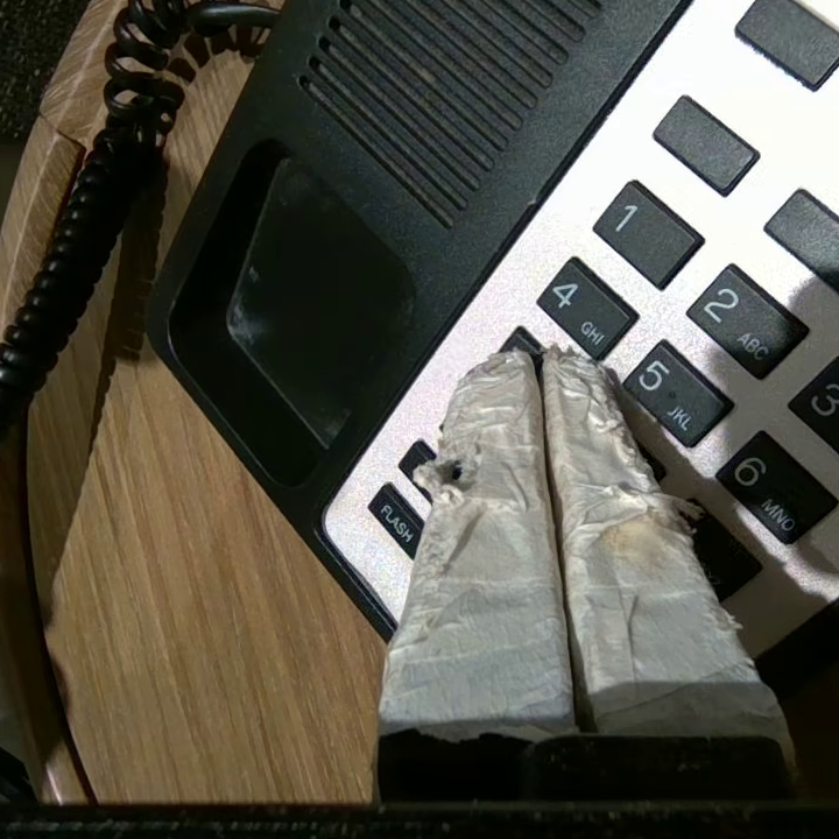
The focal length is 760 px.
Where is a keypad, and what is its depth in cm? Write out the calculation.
Location: (641, 228)
Endpoints: (613, 203), (682, 265)
Apparent size = √((682 - 613)² + (265 - 203)²) = 93 px
Actual size ≈ 1.5 cm
Distance = focal length · actual size / apparent size = 760 · 1.5 / 93 = 12.3 cm
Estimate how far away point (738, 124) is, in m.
0.108
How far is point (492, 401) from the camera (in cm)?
10.9
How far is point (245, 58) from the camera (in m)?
0.200
